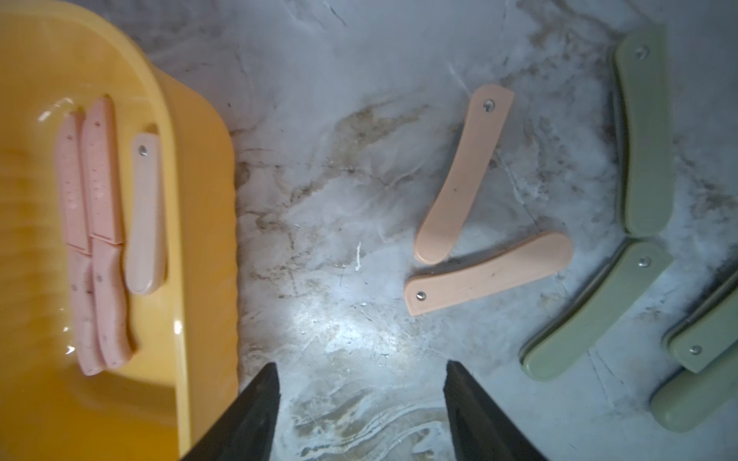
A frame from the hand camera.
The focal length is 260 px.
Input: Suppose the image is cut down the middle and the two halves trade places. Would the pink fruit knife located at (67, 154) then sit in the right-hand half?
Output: Yes
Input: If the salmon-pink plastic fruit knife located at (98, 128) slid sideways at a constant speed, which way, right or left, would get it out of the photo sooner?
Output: Left
